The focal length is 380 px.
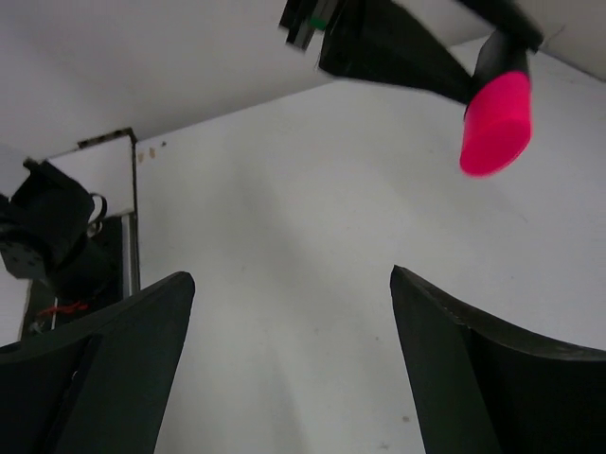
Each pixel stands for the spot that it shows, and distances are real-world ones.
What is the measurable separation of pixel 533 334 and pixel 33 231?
0.361 metres

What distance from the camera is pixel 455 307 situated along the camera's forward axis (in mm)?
99

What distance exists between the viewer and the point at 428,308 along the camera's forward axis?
0.344 ft

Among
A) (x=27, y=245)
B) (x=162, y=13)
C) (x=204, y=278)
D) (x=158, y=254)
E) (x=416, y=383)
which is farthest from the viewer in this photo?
(x=162, y=13)

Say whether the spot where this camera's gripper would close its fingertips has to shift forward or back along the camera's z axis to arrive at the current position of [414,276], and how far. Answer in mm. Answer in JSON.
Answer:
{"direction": "back", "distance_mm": 18}

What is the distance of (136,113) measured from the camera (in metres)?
0.627

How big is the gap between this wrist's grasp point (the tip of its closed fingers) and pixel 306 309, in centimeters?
23.0

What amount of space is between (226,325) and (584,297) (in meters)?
0.336

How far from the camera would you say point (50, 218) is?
0.324m

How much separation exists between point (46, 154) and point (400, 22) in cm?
66.2

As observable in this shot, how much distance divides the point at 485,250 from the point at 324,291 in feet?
0.567

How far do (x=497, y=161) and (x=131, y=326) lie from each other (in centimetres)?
12.3

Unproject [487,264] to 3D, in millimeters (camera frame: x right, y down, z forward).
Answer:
(184, 35, 375)

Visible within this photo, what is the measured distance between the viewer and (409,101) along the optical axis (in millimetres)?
586

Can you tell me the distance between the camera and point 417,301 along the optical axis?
0.115 metres

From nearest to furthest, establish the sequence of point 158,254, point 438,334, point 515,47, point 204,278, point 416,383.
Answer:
point 438,334
point 416,383
point 515,47
point 204,278
point 158,254

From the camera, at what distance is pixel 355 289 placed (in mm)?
378

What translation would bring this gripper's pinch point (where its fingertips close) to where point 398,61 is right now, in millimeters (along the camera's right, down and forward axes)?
(47, -94, 16)

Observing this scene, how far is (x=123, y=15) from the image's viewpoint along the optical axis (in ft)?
1.734

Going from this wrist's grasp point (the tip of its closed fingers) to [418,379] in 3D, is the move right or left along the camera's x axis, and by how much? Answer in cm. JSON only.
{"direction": "right", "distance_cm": 4.0}

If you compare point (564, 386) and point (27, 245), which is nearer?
point (564, 386)

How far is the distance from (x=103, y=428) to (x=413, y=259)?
34.6 centimetres

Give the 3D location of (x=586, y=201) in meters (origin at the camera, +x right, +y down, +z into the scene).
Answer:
(0.311, -0.031, 0.409)

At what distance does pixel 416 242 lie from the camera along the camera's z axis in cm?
40.6

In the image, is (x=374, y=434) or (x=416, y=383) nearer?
(x=416, y=383)

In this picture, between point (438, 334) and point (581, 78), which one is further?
point (581, 78)

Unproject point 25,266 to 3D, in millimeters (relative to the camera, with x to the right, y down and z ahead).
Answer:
(-258, 34, 340)
